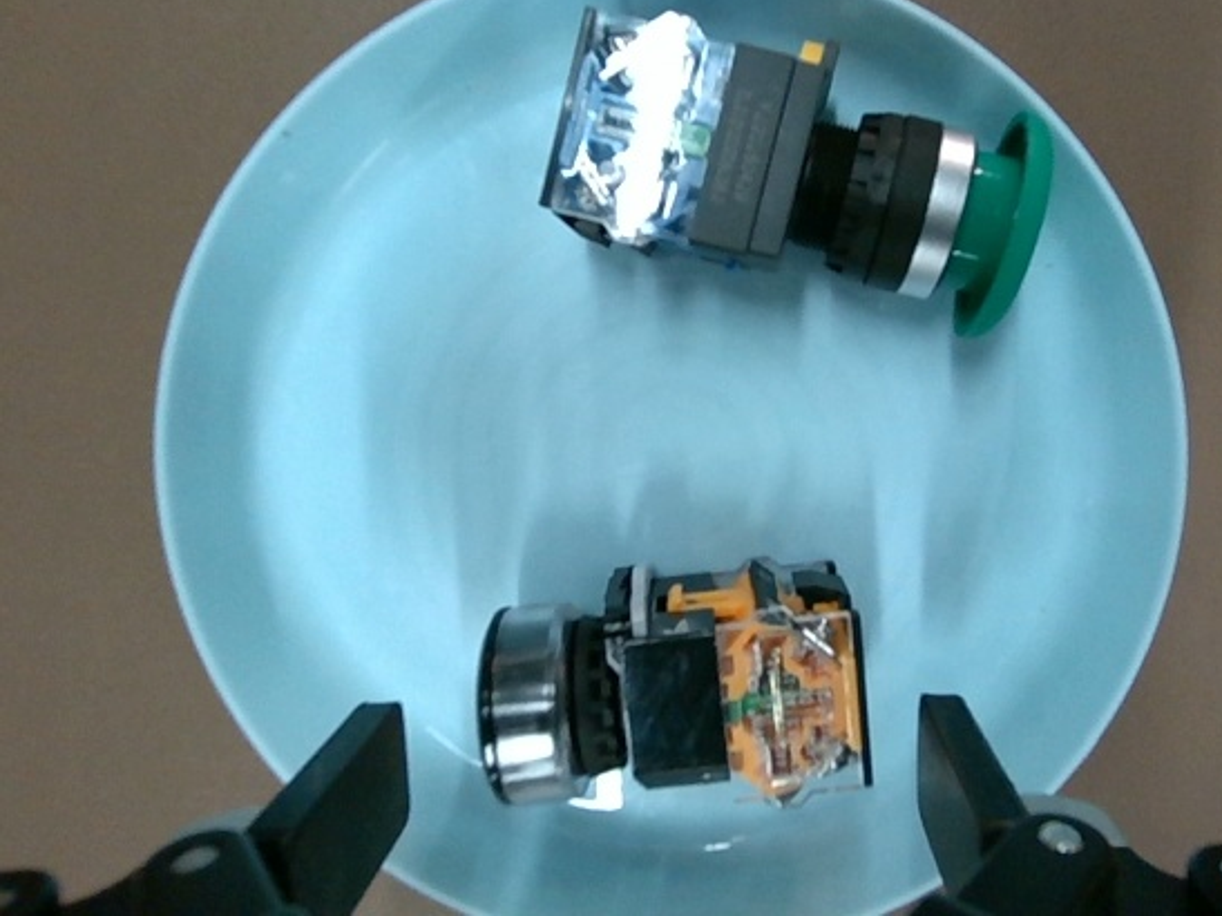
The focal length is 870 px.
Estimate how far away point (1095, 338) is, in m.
0.161
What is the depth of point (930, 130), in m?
0.140
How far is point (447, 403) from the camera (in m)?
0.171
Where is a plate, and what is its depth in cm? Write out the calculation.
Location: (443, 412)
Edge pixels: (157, 430), (1185, 430)
Size in pixels = 1185 - 157 = 1028 px
Actual size: about 18.3 cm
Distance = focal length * actual size / size in pixels = 870 * 18.3 / 1028 = 15.5 cm
